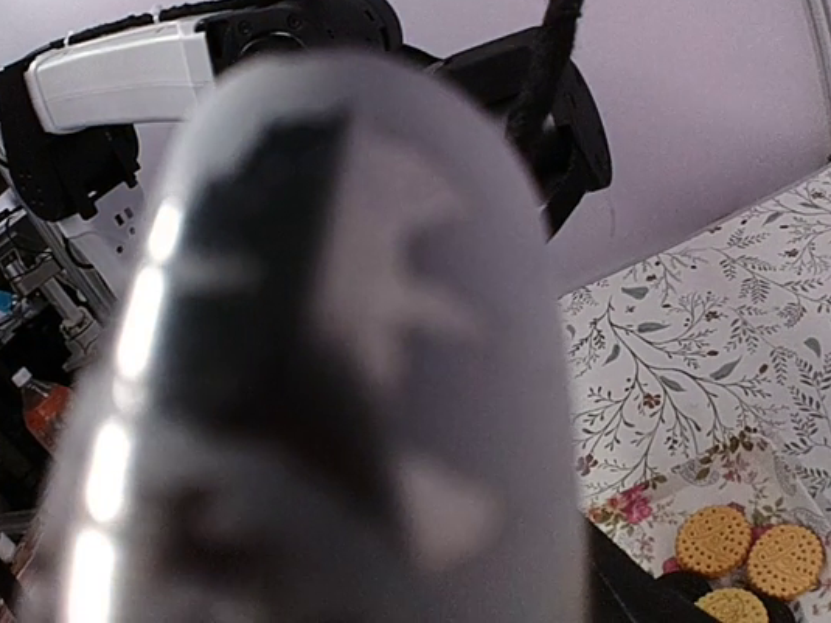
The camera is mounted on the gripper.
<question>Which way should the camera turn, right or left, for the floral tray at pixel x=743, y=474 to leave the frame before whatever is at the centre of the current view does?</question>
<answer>left</answer>
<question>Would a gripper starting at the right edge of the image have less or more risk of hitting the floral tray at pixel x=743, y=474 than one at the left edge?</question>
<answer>more</answer>
